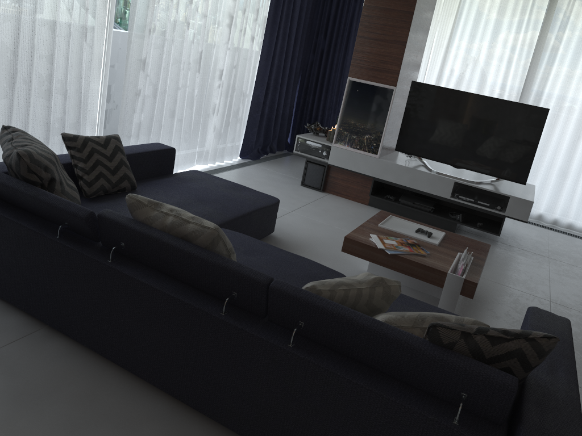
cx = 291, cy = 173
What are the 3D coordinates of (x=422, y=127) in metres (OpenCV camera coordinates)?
(1.27, -0.44, 4.86)

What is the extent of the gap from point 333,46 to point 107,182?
4.18m

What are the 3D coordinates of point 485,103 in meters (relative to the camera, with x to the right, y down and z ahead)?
(1.77, -0.64, 4.57)

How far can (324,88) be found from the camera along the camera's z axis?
6.55 meters

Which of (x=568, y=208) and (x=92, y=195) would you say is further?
(x=568, y=208)

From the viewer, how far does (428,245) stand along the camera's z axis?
3.21 meters

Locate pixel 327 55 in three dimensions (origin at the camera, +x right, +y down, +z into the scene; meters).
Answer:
(0.48, -1.53, 6.53)

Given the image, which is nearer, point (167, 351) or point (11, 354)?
point (167, 351)

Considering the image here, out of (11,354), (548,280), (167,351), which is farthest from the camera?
(548,280)

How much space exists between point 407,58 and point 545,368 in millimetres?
3610

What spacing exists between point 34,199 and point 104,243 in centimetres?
37

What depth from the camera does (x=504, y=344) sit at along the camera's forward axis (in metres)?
1.54

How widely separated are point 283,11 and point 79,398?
190 inches

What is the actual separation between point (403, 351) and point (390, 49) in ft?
12.1

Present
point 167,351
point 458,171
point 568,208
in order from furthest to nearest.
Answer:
point 568,208 > point 458,171 > point 167,351

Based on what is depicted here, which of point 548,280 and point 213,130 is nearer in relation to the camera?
point 548,280

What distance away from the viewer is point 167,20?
164 inches

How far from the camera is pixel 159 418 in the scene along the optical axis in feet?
6.07

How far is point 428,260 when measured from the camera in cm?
296

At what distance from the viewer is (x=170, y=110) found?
457cm

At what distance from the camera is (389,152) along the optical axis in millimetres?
5250

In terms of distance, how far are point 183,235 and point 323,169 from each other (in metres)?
3.32

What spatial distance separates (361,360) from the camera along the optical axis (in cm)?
165
